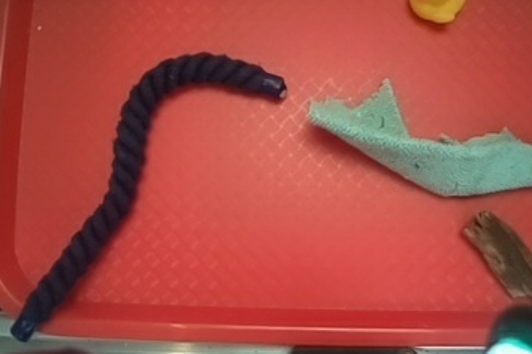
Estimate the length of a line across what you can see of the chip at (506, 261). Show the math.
Physical size ≈ 2.6 cm
Edge pixels: (492, 272), (526, 246)
Size in the image = √((526 - 492)² + (272 - 246)²) = 43 px
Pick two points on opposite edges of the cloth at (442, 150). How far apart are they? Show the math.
Physical size ≈ 13.4 cm
Edge pixels: (325, 100), (531, 188)
Size in the image = √((531 - 325)² + (188 - 100)²) = 224 px
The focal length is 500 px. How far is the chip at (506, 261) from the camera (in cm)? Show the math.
Distance = focal length × physical size / size in the image = 500 × 2.6 / 43 = 30.2 cm
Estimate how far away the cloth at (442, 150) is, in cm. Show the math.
Distance = focal length × physical size / size in the image = 500 × 13.4 / 224 = 29.9 cm
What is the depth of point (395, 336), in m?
0.277
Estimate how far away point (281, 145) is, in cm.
30.0
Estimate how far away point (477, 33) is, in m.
0.306
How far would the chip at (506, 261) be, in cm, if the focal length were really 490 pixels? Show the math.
Distance = focal length × physical size / size in the image = 490 × 2.6 / 43 = 29.6 cm
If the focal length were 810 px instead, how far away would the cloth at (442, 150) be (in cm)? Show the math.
Distance = focal length × physical size / size in the image = 810 × 13.4 / 224 = 48.5 cm
